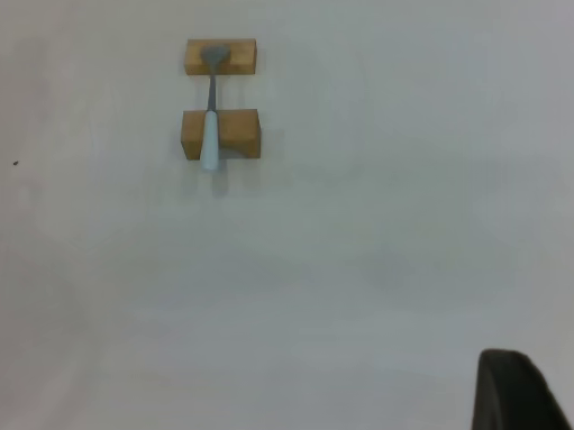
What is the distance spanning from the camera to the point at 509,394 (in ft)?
0.338

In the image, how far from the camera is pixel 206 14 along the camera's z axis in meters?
0.648

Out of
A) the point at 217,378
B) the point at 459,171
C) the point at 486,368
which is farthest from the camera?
the point at 459,171

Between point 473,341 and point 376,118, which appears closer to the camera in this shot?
point 473,341

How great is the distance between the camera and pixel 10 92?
0.609m

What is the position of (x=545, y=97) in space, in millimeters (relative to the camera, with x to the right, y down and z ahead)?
(222, -102, 588)

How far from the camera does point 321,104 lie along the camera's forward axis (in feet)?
1.941

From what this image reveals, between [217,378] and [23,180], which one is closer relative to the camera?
[217,378]

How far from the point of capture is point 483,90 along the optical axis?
0.593m

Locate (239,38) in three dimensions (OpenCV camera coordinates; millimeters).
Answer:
(-43, -163, 631)

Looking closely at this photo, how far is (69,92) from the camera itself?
607 millimetres

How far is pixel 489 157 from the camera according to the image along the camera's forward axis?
22.03 inches

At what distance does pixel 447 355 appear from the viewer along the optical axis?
1.578 ft

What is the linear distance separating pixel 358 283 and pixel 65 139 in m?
0.276

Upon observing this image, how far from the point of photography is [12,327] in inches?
19.80

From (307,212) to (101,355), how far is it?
186mm

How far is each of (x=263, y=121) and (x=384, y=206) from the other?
0.425 ft

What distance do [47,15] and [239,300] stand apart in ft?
1.147

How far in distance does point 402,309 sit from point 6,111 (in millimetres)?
377

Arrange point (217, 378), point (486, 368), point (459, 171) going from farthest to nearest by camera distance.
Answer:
point (459, 171) > point (217, 378) > point (486, 368)

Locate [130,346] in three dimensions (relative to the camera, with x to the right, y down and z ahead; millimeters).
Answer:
(-111, 94, 492)

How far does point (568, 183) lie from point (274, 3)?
1.029ft
